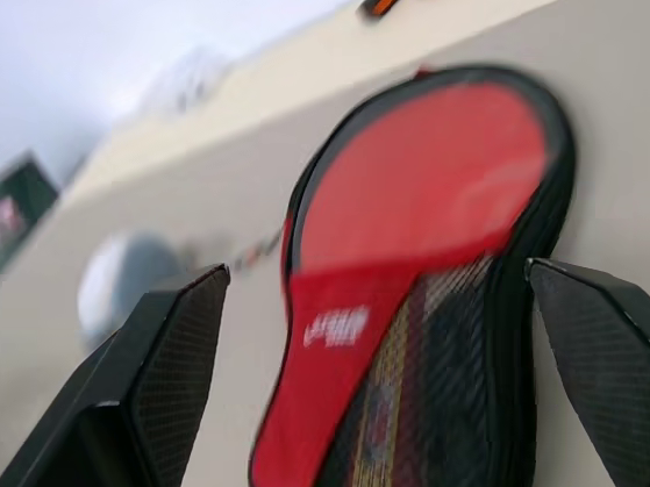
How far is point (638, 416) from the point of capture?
0.069 meters

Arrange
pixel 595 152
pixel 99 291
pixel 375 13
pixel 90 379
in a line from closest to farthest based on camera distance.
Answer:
pixel 90 379 < pixel 595 152 < pixel 99 291 < pixel 375 13

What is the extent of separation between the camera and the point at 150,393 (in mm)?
65

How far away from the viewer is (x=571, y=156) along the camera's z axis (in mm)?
223

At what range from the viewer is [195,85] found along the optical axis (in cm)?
67.6

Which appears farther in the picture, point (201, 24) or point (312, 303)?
point (201, 24)

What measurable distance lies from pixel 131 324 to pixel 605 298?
0.077 m

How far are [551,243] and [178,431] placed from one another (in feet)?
0.601

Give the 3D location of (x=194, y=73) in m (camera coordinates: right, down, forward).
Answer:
(-0.196, -0.256, 0.687)

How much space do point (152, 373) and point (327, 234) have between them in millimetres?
227

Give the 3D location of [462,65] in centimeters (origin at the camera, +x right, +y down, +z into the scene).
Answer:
(9.7, -12.5, 31.9)

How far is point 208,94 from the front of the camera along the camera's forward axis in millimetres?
635

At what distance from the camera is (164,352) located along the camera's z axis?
2.73 inches

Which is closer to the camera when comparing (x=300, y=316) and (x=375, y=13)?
(x=300, y=316)

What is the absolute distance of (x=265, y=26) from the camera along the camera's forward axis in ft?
2.033

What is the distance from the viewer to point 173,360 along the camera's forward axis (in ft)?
0.238

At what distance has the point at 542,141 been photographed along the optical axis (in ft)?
0.765

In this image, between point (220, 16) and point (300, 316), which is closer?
point (300, 316)

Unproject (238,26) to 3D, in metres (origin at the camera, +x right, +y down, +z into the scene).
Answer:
(-0.119, -0.302, 0.629)

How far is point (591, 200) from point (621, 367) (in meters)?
0.161

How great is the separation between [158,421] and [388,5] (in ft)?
1.625

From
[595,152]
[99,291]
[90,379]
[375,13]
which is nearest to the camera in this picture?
[90,379]

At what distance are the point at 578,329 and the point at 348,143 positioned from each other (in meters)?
0.265
